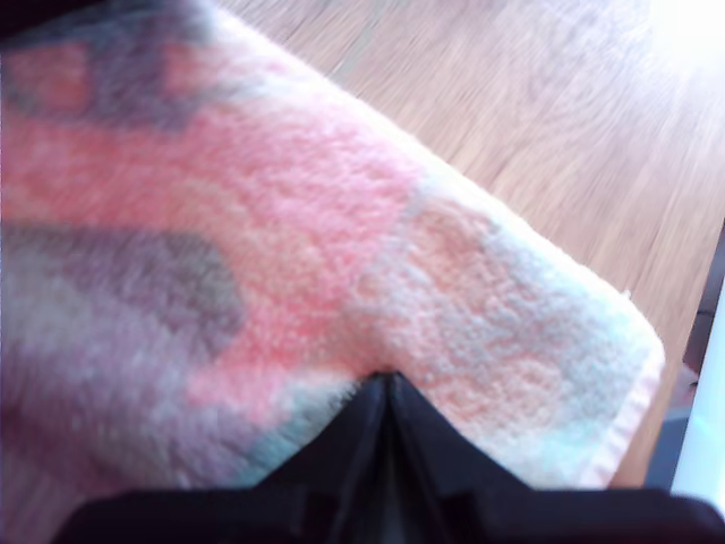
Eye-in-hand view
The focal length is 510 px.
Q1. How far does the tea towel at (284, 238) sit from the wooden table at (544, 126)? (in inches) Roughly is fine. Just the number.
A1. 5

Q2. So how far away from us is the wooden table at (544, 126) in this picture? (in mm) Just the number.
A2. 198

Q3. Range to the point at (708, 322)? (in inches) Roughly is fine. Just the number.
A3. 9

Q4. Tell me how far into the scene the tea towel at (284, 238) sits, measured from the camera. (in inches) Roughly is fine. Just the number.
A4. 6

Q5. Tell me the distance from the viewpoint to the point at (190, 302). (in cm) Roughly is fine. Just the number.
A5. 13

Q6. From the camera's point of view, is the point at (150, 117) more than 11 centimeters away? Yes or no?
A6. Yes.

